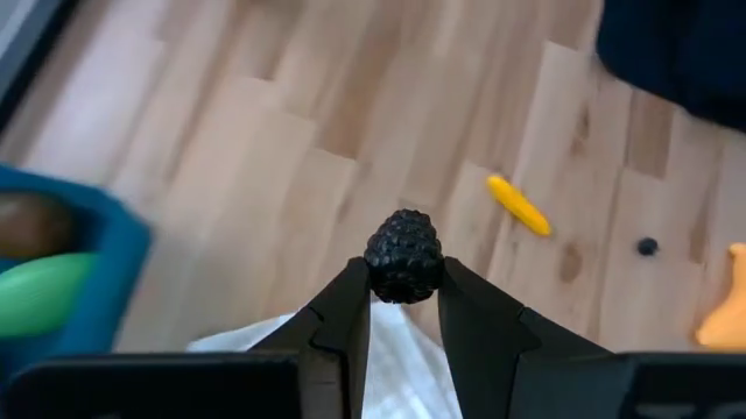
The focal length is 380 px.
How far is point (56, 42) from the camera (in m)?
0.322
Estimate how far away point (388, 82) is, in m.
0.337
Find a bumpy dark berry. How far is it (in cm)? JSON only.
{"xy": [402, 255], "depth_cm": 10.1}
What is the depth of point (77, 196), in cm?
25.4
